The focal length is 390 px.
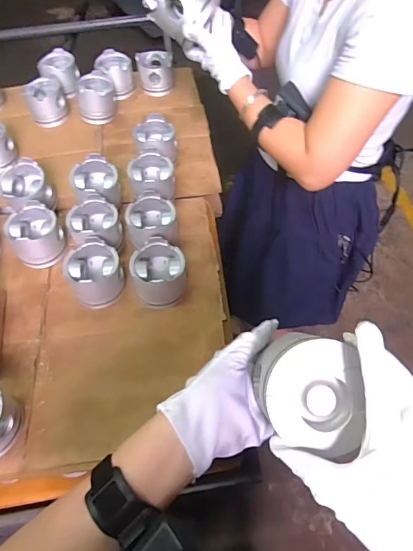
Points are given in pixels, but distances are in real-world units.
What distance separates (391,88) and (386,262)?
53.96 inches

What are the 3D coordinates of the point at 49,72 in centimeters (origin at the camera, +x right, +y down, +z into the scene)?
(-38.8, -50.4, 97.2)

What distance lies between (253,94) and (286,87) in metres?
0.06

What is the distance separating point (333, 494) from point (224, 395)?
0.350 feet

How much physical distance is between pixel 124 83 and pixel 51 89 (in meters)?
0.18

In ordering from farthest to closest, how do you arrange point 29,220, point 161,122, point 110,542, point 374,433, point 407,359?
point 407,359 > point 161,122 > point 29,220 > point 110,542 > point 374,433

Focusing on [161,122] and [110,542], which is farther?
[161,122]

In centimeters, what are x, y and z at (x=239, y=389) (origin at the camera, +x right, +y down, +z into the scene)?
(2.9, 10.0, 34.7)

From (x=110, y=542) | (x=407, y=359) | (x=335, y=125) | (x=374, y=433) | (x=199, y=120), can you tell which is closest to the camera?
(x=374, y=433)

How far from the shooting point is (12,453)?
0.56 m

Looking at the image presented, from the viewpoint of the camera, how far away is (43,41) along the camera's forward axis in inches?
50.35

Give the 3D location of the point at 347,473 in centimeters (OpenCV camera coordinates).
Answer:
(10.1, 14.2, 28.3)

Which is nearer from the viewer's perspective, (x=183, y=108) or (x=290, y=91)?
(x=290, y=91)

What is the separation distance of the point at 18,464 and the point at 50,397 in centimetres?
9.8

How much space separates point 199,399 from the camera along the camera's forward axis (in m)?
0.33

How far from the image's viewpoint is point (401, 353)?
62.51 inches

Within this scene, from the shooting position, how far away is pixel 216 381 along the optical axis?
0.33 meters

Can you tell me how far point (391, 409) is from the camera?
274 millimetres

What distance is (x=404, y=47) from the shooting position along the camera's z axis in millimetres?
527

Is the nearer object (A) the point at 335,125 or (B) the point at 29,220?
(A) the point at 335,125

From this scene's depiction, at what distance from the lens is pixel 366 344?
11.15 inches

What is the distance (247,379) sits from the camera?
0.36 meters

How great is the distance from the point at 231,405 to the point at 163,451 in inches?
2.64
